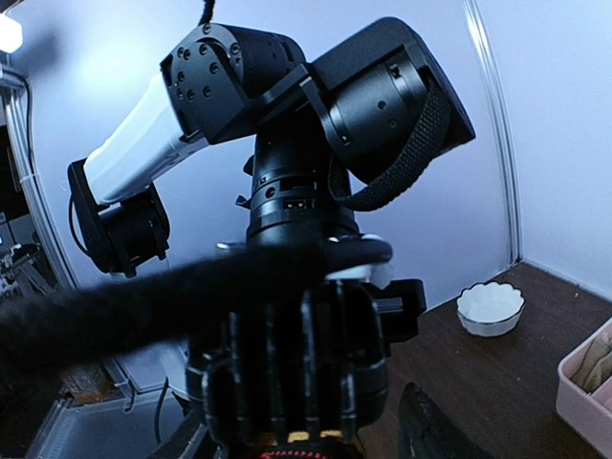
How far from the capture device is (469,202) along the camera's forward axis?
0.699 meters

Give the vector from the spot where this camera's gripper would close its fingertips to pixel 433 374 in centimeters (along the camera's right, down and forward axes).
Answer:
(20.6, 19.3, 39.1)

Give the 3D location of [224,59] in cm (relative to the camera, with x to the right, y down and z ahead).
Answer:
(-4.4, -8.5, 14.6)

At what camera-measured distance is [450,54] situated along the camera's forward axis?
24.04 inches

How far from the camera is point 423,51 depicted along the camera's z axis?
0.373 ft

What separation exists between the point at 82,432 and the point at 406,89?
0.820 meters

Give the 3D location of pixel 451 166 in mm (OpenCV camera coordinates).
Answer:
(314, -135, 668)

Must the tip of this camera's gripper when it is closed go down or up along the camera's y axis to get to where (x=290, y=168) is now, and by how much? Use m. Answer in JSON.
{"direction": "up", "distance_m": 0.083}

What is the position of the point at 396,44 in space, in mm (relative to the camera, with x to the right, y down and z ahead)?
(37, -78, 121)

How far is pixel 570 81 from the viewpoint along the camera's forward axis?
1.448 feet

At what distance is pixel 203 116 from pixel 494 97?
733mm

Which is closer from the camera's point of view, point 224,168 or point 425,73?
point 425,73

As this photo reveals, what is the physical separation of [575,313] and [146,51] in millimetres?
937

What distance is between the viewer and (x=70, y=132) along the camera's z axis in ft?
1.543

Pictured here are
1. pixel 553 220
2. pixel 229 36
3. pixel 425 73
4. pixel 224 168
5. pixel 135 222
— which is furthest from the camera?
pixel 553 220

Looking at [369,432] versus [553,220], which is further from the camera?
[553,220]

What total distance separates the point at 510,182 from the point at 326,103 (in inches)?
29.08

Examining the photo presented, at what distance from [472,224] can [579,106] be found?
0.373m

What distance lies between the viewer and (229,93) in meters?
0.148

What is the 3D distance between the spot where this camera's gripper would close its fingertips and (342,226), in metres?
0.083

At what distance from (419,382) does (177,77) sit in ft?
1.745

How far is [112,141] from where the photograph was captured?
23.9 cm

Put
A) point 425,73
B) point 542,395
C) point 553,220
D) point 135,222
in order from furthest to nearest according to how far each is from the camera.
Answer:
point 553,220 > point 542,395 > point 135,222 > point 425,73

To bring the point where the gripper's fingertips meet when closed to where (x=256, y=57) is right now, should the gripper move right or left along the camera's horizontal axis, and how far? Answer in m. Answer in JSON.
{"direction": "left", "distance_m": 0.030}

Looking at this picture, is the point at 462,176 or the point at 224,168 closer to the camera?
the point at 224,168

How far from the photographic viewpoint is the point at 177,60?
15.9 cm

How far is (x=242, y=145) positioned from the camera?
0.558 meters
